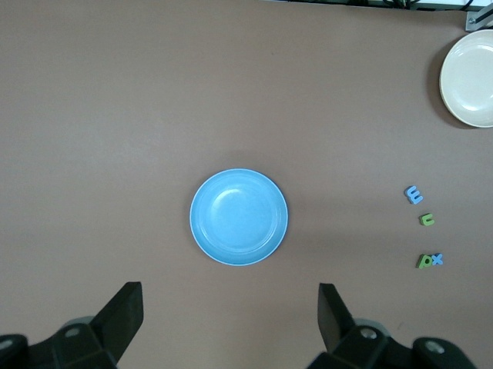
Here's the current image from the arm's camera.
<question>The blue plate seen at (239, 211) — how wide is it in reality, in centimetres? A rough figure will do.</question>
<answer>20 centimetres</answer>
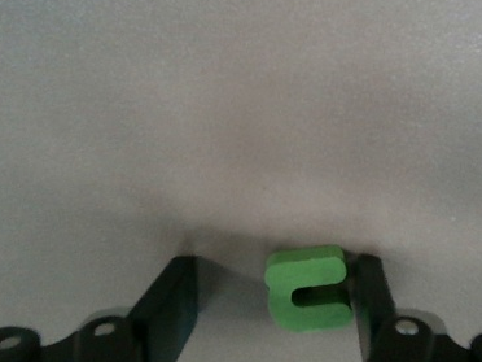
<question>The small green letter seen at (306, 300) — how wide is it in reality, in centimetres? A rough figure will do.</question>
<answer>2 centimetres</answer>
